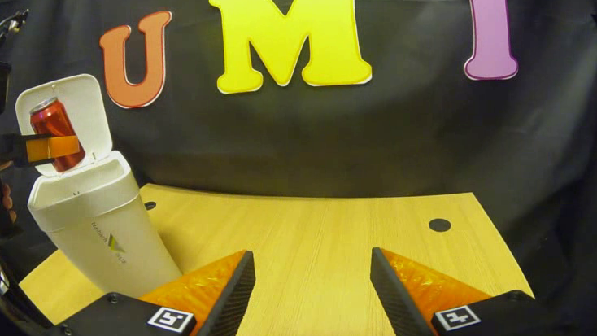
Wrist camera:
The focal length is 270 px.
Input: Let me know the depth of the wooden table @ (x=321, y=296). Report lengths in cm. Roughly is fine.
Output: Around 43 centimetres
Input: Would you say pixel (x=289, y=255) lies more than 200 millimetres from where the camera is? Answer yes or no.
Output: Yes
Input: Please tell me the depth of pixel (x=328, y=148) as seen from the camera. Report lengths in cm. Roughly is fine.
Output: Around 62 centimetres
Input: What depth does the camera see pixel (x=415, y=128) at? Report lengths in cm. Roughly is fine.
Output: Around 55 centimetres
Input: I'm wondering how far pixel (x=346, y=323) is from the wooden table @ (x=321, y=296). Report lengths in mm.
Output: Around 81 millimetres
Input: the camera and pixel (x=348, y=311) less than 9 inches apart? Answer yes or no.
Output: No
